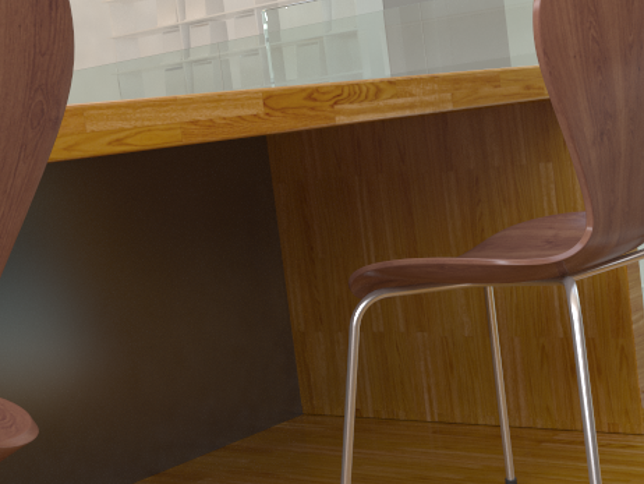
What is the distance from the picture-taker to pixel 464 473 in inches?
75.2

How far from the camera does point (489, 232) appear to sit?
211 centimetres

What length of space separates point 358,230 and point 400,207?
11 centimetres

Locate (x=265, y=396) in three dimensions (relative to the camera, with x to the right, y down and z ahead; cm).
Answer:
(-11, 30, 237)

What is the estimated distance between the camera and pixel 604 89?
1292 mm

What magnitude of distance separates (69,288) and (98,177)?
19cm

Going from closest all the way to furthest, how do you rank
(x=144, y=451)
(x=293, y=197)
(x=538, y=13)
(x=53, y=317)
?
(x=538, y=13)
(x=53, y=317)
(x=144, y=451)
(x=293, y=197)

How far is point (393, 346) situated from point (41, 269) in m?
0.67

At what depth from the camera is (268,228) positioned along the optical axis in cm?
239

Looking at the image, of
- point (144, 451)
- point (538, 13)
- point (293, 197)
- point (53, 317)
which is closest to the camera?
point (538, 13)

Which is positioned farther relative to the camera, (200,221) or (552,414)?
(200,221)

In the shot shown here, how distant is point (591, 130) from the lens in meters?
1.29

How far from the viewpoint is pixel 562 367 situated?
2.06 metres

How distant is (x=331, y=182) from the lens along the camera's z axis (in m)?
2.32

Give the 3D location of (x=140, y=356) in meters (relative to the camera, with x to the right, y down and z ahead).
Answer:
(-0.31, 0.20, 2.13)

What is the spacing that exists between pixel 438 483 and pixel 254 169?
2.52ft

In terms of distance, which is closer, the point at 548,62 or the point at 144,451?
the point at 548,62

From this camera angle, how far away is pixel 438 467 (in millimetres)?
1959

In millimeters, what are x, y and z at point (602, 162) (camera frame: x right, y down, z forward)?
(301, -85, 1317)

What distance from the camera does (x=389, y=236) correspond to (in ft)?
7.38

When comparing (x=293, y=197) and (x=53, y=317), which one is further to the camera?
(x=293, y=197)

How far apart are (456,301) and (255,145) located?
1.66 feet

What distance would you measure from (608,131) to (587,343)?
0.78 metres
